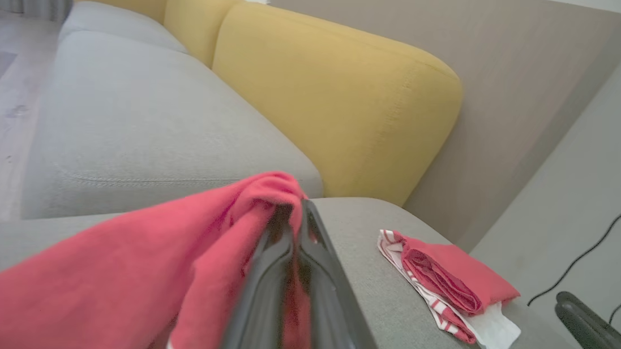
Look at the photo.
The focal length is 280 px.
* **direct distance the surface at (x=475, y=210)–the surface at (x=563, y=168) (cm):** 29.1
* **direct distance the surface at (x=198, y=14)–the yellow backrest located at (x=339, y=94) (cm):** 127.7
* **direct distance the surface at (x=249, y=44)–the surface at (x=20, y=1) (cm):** 269.7
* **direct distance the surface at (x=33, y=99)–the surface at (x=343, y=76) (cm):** 135.8
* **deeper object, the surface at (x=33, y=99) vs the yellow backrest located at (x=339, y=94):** surface at (x=33, y=99)
